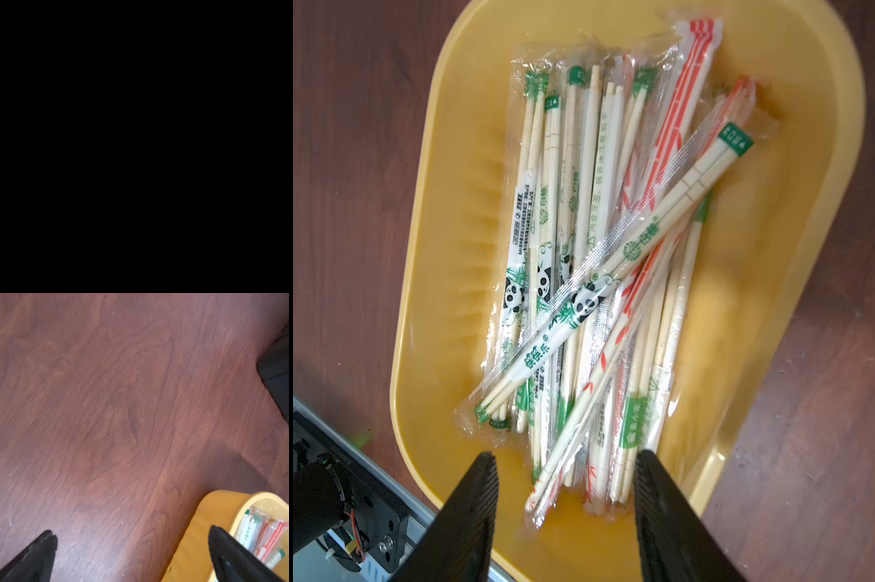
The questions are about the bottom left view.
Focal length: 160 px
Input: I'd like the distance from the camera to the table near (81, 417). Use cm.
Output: 16.6 cm.
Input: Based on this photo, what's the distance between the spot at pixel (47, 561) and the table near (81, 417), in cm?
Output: 11.9 cm.
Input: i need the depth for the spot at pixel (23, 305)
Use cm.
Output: 15.0 cm.
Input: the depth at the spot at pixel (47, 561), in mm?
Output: 76 mm.
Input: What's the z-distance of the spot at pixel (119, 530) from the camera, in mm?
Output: 177 mm.
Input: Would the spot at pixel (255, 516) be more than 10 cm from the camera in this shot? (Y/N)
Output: Y.
